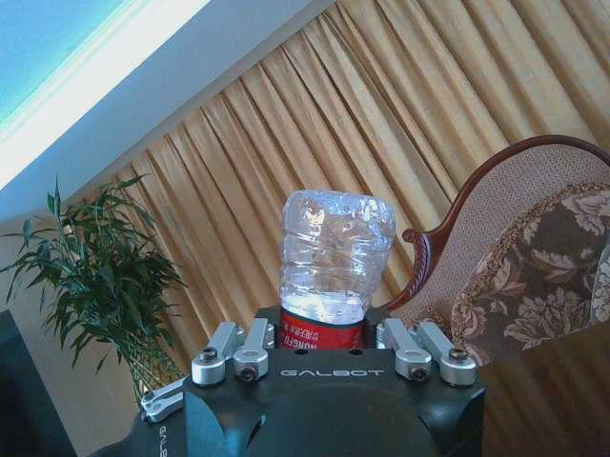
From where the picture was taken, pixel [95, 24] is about one hundred seventy-two centimetres away.
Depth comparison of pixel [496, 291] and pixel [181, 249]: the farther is pixel [181, 249].
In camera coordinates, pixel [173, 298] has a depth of two hundred seventy-four centimetres.
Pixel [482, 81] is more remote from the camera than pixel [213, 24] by twenty-seven centimetres.
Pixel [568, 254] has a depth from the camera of one hundred twenty-two centimetres.
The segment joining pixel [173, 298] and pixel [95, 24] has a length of one hundred seventy-eight centimetres.
